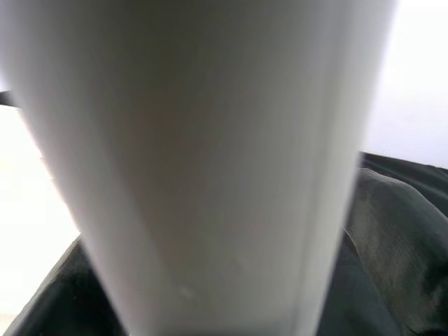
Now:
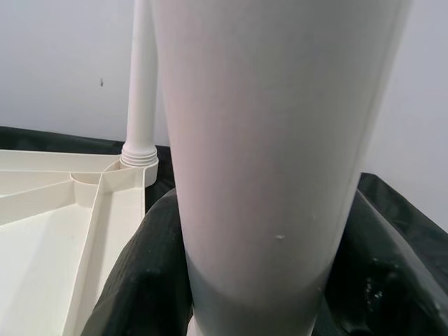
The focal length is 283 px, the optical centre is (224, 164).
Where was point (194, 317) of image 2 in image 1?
out of view
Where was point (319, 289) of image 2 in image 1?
on the gripper
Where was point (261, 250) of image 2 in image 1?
out of view
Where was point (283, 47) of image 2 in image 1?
out of view
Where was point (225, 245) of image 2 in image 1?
out of view
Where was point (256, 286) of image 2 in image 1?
out of view
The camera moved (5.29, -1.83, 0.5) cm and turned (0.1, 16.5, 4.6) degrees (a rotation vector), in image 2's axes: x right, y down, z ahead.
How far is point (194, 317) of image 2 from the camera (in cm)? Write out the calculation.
Same point in image 1: out of view, so can't triangulate
Depth by eye ≈ 7.0 cm
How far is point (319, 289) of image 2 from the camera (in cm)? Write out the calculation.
Same point in image 1: it moves with the camera, so can't triangulate
Depth by eye ≈ 6.3 cm
